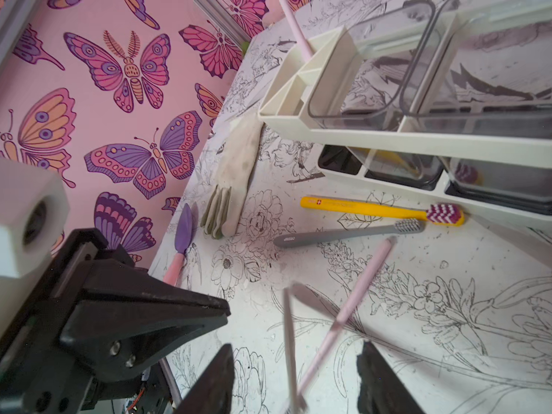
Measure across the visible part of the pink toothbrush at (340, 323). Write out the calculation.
True span ~ 16.8 cm
Opposite edges: (298, 402), (386, 238)
Apparent span = sqrt((386 - 298)**2 + (402 - 238)**2) = 186 px
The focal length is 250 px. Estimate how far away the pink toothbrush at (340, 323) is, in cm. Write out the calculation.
Distance = focal length * true span / apparent span = 250 * 16.8 / 186 = 22.6 cm
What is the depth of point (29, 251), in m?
0.092
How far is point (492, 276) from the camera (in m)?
0.173
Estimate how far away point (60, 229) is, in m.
0.105
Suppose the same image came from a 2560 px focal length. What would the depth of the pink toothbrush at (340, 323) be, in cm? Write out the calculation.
Distance = focal length * true span / apparent span = 2560 * 16.8 / 186 = 231.2 cm
